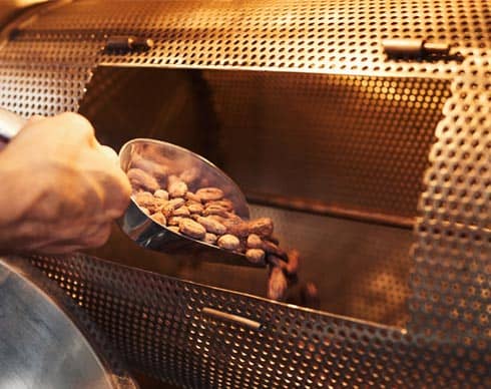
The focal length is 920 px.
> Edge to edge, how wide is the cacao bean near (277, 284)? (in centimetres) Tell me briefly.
The span of the cacao bean near (277, 284) from edge to edge is 1.4 centimetres.
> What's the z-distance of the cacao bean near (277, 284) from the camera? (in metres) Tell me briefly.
The cacao bean near (277, 284) is at a depth of 0.690 metres.
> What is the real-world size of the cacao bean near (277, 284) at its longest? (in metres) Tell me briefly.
At its longest, the cacao bean near (277, 284) measures roughly 0.024 metres.
